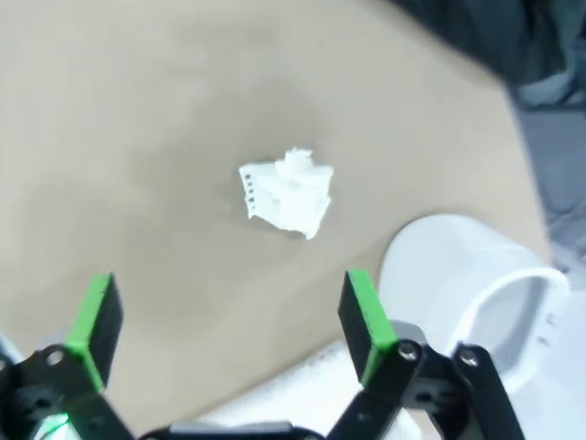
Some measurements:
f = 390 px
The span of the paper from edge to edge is 3.2in.
